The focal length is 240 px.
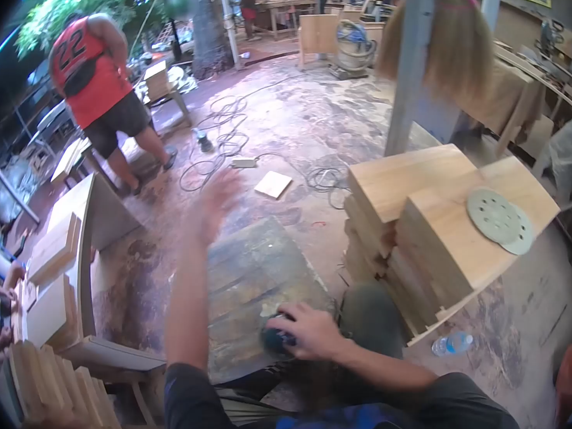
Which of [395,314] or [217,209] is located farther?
[395,314]

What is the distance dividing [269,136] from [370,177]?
4.768ft

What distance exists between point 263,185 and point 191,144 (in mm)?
1030

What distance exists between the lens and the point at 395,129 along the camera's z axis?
0.63m

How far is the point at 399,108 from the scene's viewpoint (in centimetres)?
55.9

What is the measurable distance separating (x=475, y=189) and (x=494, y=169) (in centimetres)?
11.9

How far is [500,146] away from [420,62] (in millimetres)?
1604

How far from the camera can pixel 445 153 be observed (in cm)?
58.2

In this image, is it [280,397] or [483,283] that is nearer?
[483,283]

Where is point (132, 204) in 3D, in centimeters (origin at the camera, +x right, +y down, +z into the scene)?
(-125.8, -8.4, 165.3)

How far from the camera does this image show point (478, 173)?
372 millimetres

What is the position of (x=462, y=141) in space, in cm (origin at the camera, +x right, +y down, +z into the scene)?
(148.7, -64.8, 156.1)

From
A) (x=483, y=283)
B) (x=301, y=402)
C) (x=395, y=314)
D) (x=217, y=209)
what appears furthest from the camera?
(x=301, y=402)

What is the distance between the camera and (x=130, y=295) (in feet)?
3.83

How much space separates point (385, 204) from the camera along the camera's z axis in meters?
0.50

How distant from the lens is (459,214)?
0.32 m

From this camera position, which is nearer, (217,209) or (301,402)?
(217,209)

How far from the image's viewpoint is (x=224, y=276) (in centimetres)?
72.7

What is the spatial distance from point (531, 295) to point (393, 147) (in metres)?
1.33

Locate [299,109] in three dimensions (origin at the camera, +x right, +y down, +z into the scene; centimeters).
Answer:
(10.6, -100.3, 210.9)

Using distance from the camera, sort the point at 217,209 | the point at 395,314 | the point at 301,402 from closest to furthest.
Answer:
the point at 217,209 → the point at 395,314 → the point at 301,402

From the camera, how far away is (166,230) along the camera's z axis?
136.3cm

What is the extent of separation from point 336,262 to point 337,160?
743 millimetres
